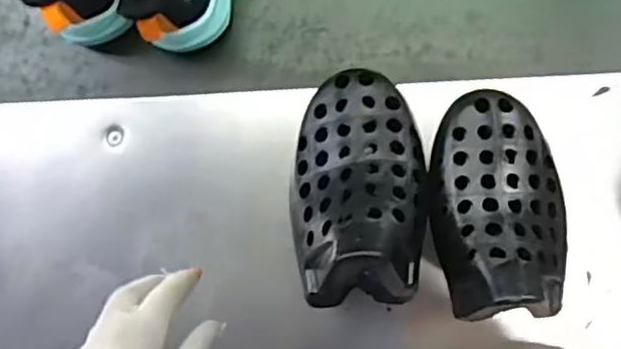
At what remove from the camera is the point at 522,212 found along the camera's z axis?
0.342 m

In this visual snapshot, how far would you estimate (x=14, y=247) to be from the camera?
583mm

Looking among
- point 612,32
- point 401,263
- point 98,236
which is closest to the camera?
point 401,263

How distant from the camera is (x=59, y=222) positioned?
0.574 meters

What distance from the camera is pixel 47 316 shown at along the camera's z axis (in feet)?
1.902

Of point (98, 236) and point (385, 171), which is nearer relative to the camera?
point (385, 171)

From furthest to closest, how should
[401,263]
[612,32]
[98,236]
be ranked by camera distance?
[98,236] > [612,32] > [401,263]

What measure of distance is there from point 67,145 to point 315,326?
255 millimetres

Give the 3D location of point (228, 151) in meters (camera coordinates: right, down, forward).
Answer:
(-0.066, -0.019, 0.557)

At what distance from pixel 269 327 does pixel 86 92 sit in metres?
0.259

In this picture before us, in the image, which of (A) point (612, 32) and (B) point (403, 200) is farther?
(A) point (612, 32)

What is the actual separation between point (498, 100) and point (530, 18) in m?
0.212

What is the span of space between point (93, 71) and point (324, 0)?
0.210 meters

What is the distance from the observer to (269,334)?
559mm

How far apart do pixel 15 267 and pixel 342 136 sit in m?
0.354

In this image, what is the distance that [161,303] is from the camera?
1.418 ft

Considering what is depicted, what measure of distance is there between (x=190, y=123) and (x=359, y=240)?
283mm

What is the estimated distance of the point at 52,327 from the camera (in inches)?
22.78

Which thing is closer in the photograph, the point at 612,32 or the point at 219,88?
the point at 612,32

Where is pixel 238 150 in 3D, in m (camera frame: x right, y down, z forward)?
(-0.058, -0.020, 0.556)

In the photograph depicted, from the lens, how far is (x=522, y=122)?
1.173 feet

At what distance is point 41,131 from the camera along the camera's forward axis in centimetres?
57.9

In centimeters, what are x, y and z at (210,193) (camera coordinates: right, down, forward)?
(-8.0, 1.5, 55.8)
